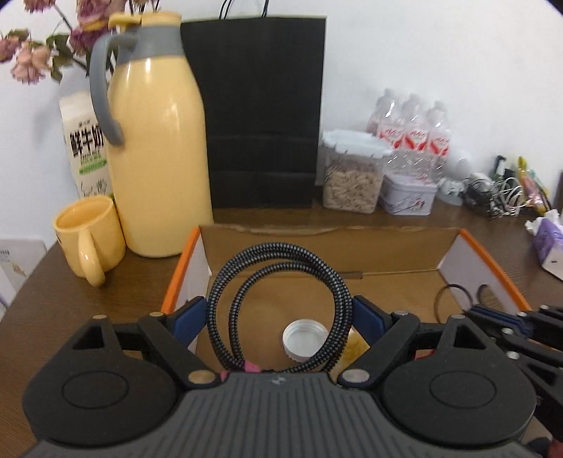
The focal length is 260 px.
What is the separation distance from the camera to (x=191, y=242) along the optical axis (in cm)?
24.2

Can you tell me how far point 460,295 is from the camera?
0.27 metres

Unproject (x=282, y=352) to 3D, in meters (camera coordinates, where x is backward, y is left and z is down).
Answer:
(-0.229, -0.003, 0.109)

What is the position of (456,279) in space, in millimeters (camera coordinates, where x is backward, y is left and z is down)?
(-284, -230, 58)

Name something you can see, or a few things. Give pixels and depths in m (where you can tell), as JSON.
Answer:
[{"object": "yellow mug", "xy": [88, 236], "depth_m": 0.247}, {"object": "clear food container", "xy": [352, 176]}, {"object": "coiled braided cable", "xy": [278, 303]}, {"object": "yellow thermos jug", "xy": [158, 148], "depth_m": 0.264}, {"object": "black paper bag", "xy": [260, 113], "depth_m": 0.381}, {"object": "worktop", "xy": [106, 310], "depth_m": 0.246}]

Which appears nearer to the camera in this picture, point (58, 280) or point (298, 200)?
point (58, 280)

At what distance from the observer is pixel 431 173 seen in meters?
0.51

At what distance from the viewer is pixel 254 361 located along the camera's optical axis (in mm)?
220

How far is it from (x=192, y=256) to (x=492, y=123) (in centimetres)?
77.3

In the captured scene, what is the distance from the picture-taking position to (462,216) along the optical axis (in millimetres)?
484

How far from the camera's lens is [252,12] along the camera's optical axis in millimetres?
361

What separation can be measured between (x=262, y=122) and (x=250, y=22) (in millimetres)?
171

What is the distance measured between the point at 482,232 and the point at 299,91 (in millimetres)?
452

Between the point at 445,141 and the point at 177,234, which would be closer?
the point at 177,234

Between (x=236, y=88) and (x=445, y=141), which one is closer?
(x=236, y=88)

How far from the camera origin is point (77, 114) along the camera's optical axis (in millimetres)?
285

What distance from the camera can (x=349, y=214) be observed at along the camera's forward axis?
45.9cm

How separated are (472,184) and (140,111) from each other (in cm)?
70.7
